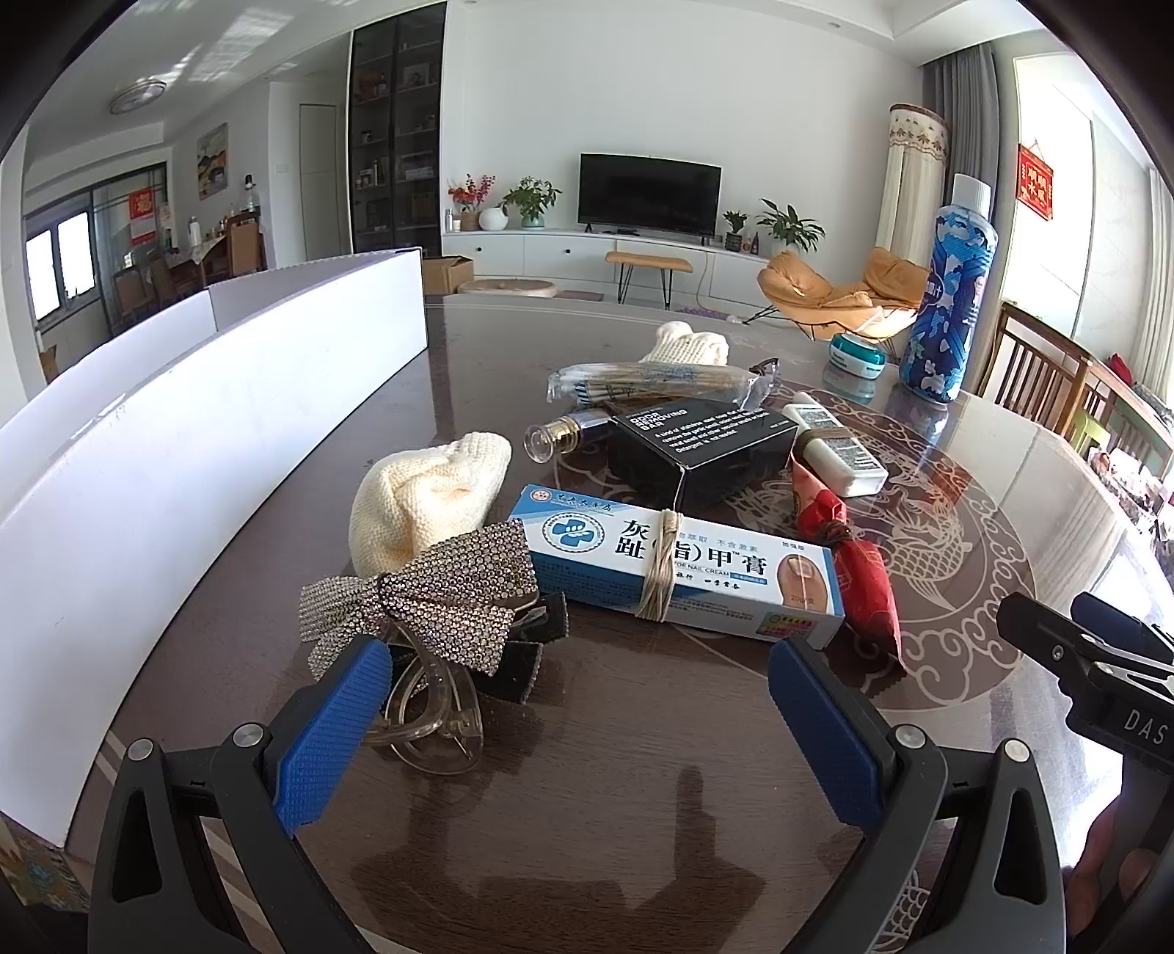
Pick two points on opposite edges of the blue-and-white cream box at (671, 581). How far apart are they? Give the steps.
Physical span ≈ 4.5 cm
Endpoints: (662, 621), (687, 517)
Span in pixels = √((687 - 662)² + (621 - 517)²) = 107 px
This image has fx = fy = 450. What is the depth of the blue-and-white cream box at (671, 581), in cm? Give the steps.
Distance from the camera = focal length × physical span / span in pixels = 450 × 4.5 / 107 = 18.9 cm
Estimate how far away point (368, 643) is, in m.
0.097
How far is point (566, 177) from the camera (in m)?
2.334
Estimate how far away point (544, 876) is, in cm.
10.2
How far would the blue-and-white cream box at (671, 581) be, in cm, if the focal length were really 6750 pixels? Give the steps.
Distance from the camera = focal length × physical span / span in pixels = 6750 × 4.5 / 107 = 283.9 cm
